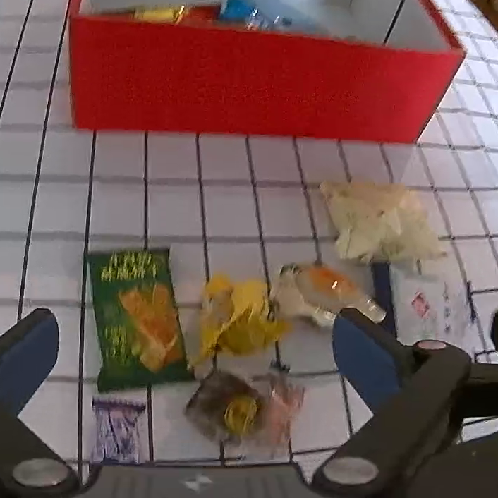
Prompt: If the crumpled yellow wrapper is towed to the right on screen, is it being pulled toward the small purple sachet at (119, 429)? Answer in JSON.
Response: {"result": "no"}

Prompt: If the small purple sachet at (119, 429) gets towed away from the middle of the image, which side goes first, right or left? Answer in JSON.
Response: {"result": "left"}

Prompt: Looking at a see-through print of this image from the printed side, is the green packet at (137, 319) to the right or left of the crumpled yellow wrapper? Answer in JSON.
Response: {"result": "left"}

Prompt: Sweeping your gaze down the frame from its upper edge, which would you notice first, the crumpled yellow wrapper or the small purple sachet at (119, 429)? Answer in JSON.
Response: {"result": "the crumpled yellow wrapper"}

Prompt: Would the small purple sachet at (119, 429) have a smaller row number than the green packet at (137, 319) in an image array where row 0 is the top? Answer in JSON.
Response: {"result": "no"}

